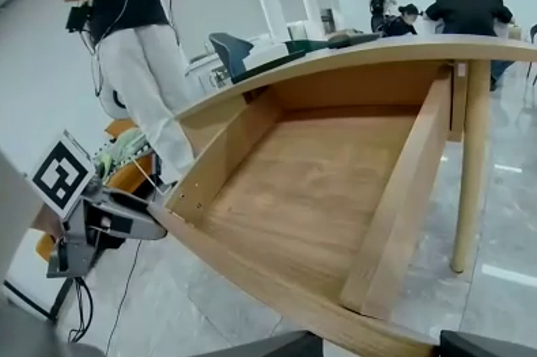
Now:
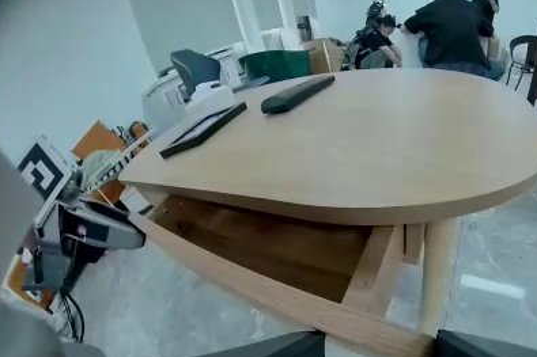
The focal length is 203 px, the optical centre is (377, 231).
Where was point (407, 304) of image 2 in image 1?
[439, 239]
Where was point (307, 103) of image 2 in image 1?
[365, 43]
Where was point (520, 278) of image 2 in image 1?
out of view
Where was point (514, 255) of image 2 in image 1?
out of view
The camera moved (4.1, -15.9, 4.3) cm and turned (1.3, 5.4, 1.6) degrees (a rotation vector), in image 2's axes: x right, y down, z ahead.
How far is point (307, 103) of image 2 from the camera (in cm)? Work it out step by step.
In image 1: (365, 43)
Lens distortion: too large to triangulate
Estimated depth ≈ 26.4 cm
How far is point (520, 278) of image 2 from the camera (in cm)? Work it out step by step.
In image 1: out of view, so can't triangulate
Estimated depth ≈ 51.2 cm
